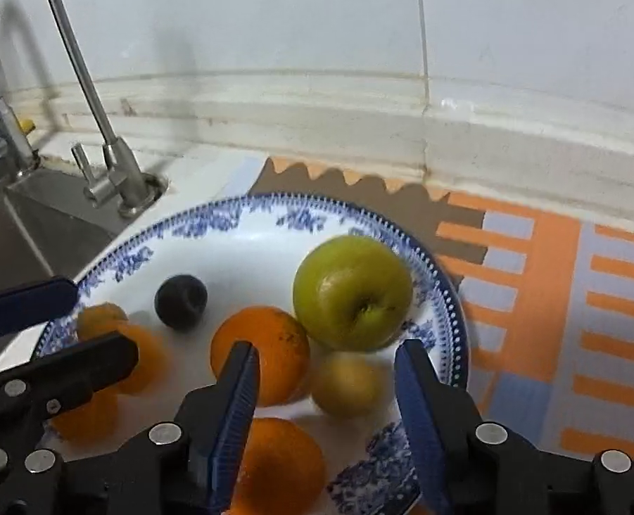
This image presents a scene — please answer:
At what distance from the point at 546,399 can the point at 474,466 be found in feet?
0.338

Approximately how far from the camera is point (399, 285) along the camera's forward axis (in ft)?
0.549

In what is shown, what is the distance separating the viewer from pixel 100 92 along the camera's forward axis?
422 mm

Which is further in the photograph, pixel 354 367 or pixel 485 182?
pixel 485 182

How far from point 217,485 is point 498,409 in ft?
0.415

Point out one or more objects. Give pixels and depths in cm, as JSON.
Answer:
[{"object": "small yellow fruit", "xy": [349, 385], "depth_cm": 15.5}]

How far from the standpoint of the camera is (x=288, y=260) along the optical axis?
0.770 feet

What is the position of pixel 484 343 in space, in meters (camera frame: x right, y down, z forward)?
(0.074, 0.039, 0.181)

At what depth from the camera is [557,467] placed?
2.77 inches

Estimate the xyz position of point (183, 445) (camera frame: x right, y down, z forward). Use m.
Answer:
(-0.026, 0.037, 0.077)

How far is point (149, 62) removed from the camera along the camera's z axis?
1.186 feet

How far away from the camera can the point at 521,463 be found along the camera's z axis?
0.223 ft

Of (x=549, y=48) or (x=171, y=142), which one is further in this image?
(x=171, y=142)

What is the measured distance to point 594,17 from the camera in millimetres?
168

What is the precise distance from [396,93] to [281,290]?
149 millimetres

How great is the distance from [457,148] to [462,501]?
22.8cm

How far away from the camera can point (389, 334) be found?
0.572 feet

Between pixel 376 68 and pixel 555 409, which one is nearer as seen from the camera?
pixel 555 409
